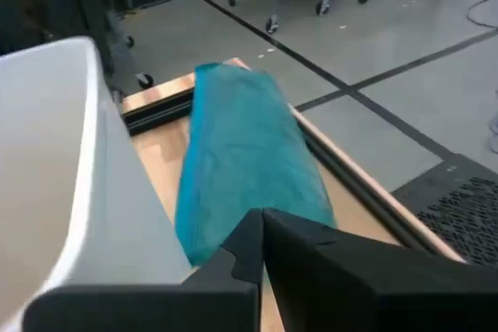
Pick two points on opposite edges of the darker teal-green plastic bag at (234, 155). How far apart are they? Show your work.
Actual size ≈ 20.1 cm
Endpoints: (182, 170), (301, 136)
Size in the image = √((301 − 182)² + (170 − 136)²) = 124 px
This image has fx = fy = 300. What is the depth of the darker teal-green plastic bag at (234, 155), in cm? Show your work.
Depth = focal length × actual size ÷ size in the image = 300 × 20.1 ÷ 124 = 48.6 cm
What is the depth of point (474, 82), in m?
1.765
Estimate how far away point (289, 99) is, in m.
2.002
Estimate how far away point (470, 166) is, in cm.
65.0
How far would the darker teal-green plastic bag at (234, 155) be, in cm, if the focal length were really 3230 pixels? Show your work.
Depth = focal length × actual size ÷ size in the image = 3230 × 20.1 ÷ 124 = 523.6 cm
